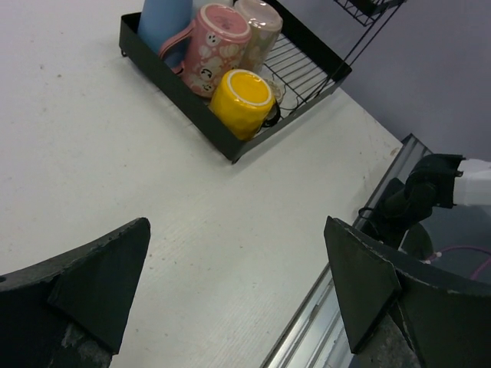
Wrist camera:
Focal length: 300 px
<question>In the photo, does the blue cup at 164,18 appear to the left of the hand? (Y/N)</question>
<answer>Y</answer>
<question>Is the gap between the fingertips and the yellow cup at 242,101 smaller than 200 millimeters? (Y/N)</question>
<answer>N</answer>
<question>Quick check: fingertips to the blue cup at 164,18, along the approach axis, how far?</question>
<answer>Roughly 388 millimeters</answer>
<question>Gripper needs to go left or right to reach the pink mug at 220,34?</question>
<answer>Left</answer>
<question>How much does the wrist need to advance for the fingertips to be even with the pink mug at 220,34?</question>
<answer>Roughly 353 millimeters</answer>
